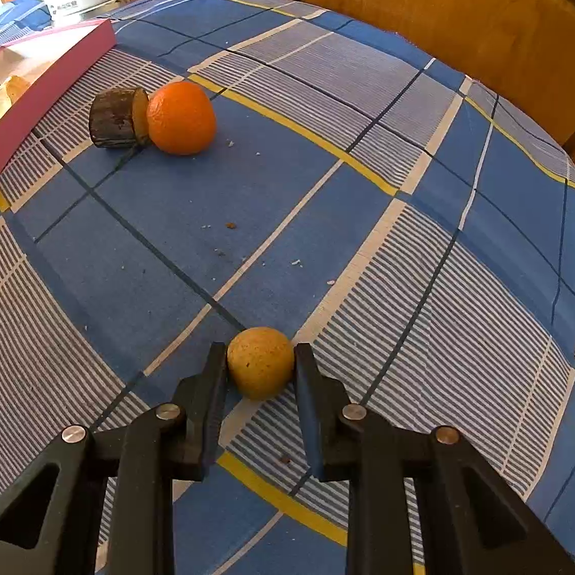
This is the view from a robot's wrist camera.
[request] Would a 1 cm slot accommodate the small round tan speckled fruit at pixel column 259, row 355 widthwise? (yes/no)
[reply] No.
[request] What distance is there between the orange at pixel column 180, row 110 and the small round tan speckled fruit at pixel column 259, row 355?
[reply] Around 12.0 cm.
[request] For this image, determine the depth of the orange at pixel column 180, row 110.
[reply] Around 13.8 cm.
